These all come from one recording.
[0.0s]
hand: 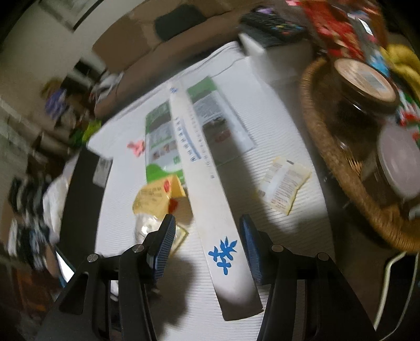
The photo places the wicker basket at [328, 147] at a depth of 12.1 centimeters.
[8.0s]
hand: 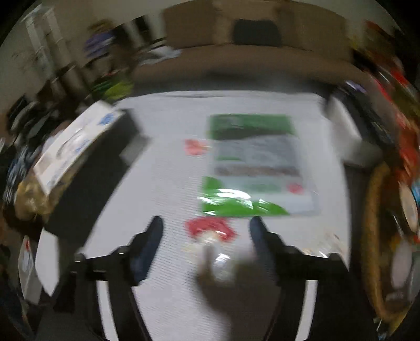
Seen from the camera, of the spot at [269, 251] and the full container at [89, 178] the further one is the full container at [89, 178].
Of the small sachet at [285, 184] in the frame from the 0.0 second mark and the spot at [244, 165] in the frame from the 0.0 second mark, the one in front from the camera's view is the small sachet at [285, 184] in the frame from the 0.0 second mark.
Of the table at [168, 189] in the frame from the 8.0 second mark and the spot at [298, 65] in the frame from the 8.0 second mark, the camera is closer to the table at [168, 189] in the frame from the 8.0 second mark.
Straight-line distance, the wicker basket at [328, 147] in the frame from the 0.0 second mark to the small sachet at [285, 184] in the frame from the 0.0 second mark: 9.1 centimeters.
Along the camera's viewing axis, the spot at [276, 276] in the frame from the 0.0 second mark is 5.5 centimeters out.
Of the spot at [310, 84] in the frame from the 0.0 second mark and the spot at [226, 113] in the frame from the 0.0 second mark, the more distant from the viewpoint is the spot at [226, 113] in the frame from the 0.0 second mark.
